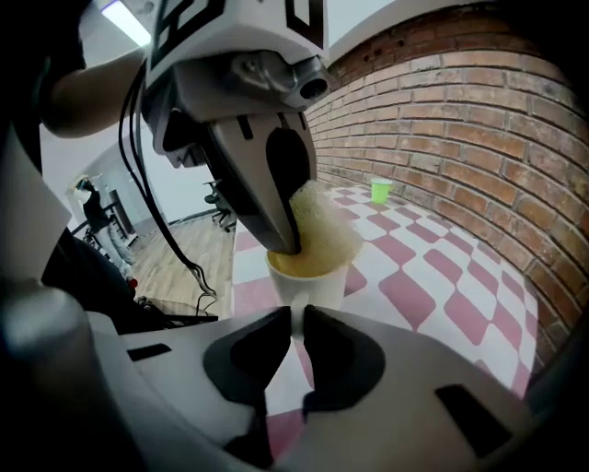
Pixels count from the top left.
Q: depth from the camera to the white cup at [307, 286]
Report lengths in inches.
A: Maybe 4.2in.
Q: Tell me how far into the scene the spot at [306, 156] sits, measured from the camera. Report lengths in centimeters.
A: Approximately 12.3cm.
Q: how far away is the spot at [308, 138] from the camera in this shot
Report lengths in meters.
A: Roughly 0.122m from the viewpoint.
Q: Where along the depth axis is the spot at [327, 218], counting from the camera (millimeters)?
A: It's 107mm away.
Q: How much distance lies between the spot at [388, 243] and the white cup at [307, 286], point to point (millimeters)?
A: Around 249mm.
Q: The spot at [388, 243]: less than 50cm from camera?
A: yes
